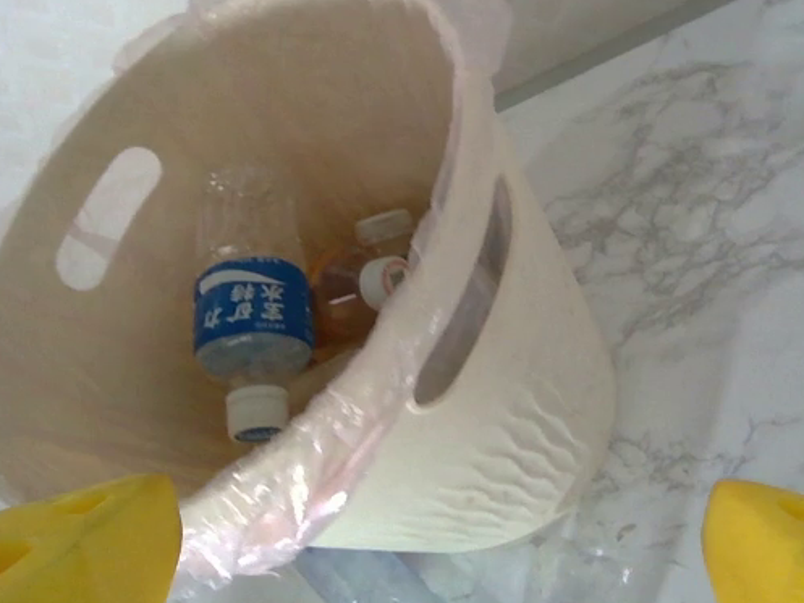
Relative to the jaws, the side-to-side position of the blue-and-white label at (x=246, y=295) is 10.1 cm to the left.
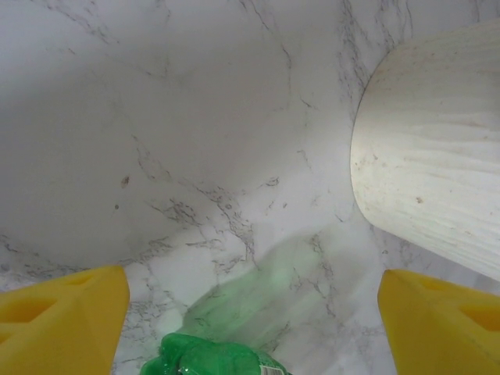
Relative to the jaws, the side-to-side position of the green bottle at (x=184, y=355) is 4.3 cm to the left.
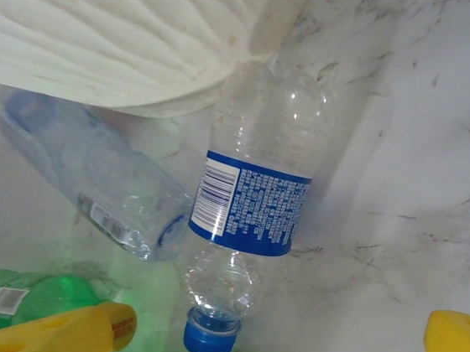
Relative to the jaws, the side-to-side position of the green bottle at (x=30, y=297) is 15.9 cm to the left.
